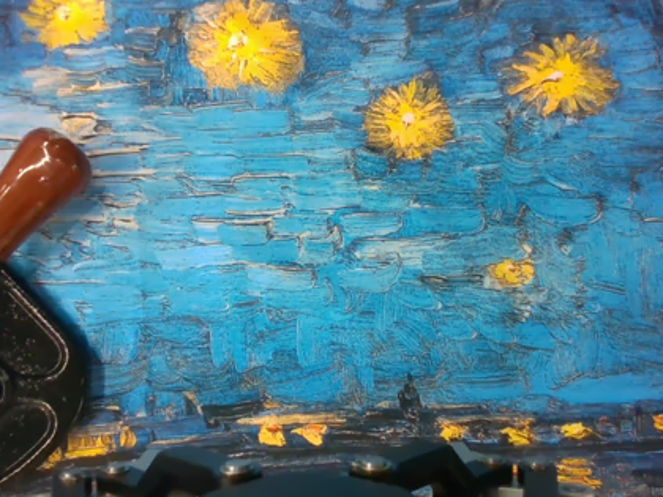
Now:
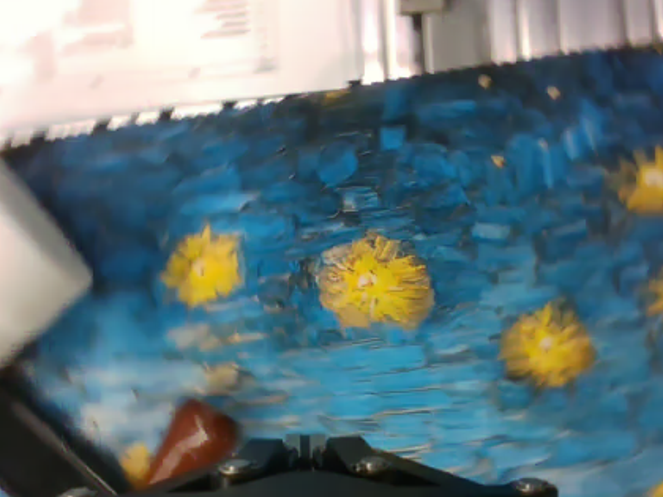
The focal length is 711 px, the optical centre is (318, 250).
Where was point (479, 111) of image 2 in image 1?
out of view
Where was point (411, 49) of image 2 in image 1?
out of view
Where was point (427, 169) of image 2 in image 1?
out of view
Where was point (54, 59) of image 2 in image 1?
out of view
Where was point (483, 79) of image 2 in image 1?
out of view
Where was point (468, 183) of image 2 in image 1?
out of view
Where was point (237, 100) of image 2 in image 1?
out of view
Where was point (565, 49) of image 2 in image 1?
out of view
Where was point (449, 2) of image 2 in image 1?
out of view
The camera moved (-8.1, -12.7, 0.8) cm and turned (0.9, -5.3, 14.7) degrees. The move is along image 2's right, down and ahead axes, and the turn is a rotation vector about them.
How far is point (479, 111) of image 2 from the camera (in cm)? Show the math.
In image 1: out of view, so can't triangulate
Depth: about 41.5 cm
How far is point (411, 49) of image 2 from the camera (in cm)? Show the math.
In image 1: out of view, so can't triangulate
Depth: about 41.8 cm
